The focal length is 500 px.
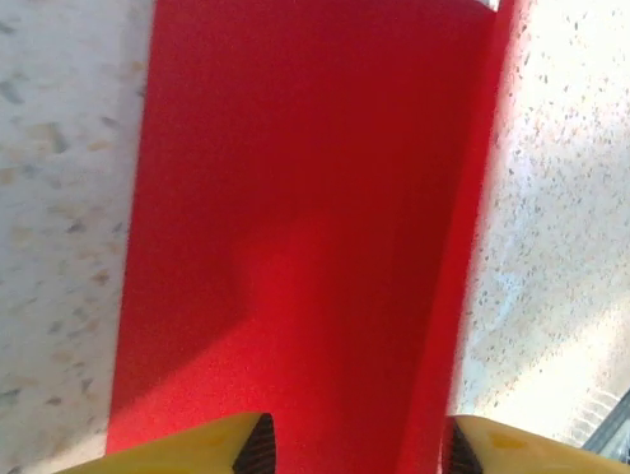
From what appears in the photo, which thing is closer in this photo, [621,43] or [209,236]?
[209,236]

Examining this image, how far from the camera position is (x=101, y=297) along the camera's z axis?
9.1 centimetres

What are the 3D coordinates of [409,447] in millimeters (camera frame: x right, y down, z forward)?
(37, 82, 187)

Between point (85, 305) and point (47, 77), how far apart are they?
0.125 ft

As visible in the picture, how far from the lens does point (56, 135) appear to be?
7.9 cm

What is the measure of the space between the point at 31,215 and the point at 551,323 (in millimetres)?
255

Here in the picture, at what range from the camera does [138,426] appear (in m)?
0.104

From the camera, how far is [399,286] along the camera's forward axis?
153mm

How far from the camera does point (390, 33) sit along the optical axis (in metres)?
0.119

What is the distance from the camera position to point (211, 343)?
0.110 meters

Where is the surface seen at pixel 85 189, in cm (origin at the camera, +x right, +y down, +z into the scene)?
(-3.7, -0.8, 8.4)

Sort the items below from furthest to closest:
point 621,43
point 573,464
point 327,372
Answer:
point 621,43 → point 327,372 → point 573,464

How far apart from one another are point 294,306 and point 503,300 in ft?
0.397

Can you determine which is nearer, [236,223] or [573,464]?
[573,464]

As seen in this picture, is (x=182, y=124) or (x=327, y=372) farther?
(x=327, y=372)

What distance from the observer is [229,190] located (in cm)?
10.2

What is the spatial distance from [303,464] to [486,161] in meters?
0.114

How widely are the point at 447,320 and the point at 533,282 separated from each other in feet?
0.232

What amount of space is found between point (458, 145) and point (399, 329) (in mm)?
62

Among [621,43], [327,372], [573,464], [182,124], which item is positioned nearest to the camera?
[573,464]

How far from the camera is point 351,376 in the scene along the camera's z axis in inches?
5.90

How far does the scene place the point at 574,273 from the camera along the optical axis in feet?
0.859

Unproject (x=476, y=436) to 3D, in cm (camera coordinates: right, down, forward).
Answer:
(2.6, 3.2, 7.6)
